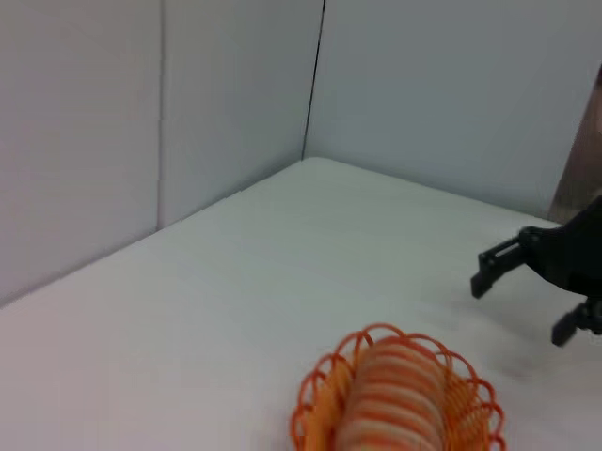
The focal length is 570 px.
Using depth, how far is the spot at pixel (562, 431) from the spot at pixel (21, 401)? Measure in cm. Reply in plain English. Answer: Roughly 38 centimeters in a straight line.
Can you estimate how far the spot at pixel (245, 427) is from the spot at pixel (318, 259)? Measure in cm. Reply in plain English. Answer: Somewhere around 26 centimeters.
Camera distance of the spot at pixel (562, 431)? Measure in cm. Reply in plain English. Answer: Approximately 43 centimeters.
Let me know the depth of the spot at pixel (208, 364). Measure in cm. Reply in plain English. Answer: The camera is 44 centimeters from the spot at pixel (208, 364).
What's the depth of the spot at pixel (245, 427) in this frame? Measure in cm. Reply in plain English. Answer: 39 centimeters from the camera.
How far into the scene is the spot at pixel (55, 403), counting from the camera? Measure in cm. Reply in plain English. Answer: I'd estimate 38 centimeters.
How far off is the spot at pixel (208, 364) from the spot at pixel (55, 403)? Measure in cm. Reply in plain English. Answer: 11 centimeters or so.
What depth would a depth sensor at the camera report for the spot at pixel (578, 260)? Measure in cm. Reply in plain English. Answer: About 42 centimeters from the camera.
